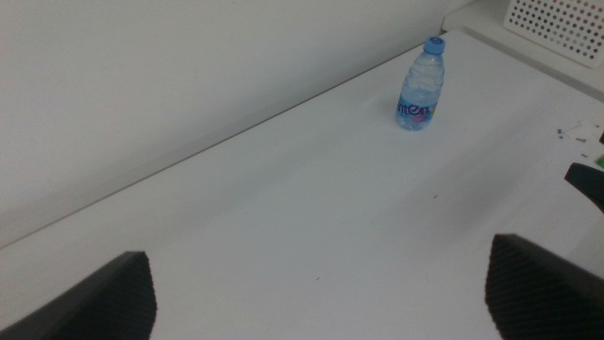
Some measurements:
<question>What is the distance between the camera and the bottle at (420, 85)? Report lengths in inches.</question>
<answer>27.1 in.</answer>
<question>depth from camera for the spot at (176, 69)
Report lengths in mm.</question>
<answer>636 mm.</answer>
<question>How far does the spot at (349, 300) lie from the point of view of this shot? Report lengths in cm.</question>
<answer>53.3 cm.</answer>
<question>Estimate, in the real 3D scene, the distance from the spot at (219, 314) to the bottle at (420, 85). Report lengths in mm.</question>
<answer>458 mm.</answer>
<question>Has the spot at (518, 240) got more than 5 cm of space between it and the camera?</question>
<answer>Yes.</answer>
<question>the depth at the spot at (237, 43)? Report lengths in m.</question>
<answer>0.682 m.</answer>
